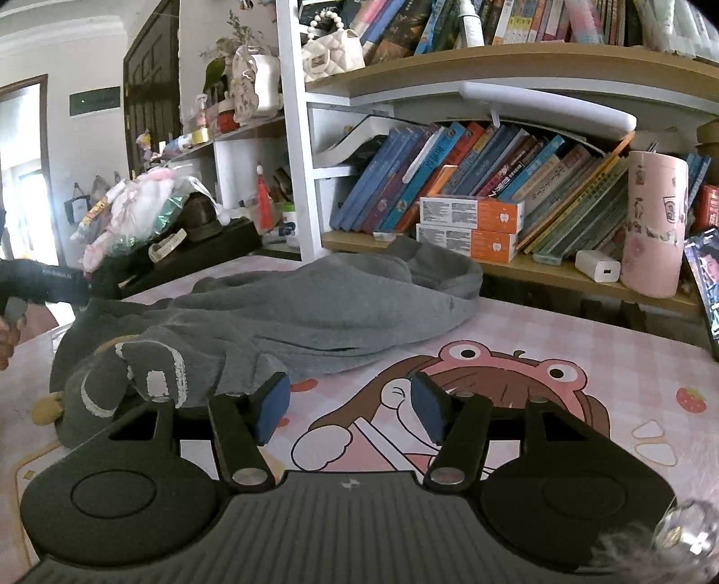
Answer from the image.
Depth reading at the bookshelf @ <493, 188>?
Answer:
432 mm
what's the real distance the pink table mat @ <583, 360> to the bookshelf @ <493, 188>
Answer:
281 mm
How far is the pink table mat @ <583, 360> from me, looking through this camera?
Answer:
253 mm
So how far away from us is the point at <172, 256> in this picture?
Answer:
632 mm
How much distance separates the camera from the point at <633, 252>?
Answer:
278 mm
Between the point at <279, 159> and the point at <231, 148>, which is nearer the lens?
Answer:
the point at <231, 148>
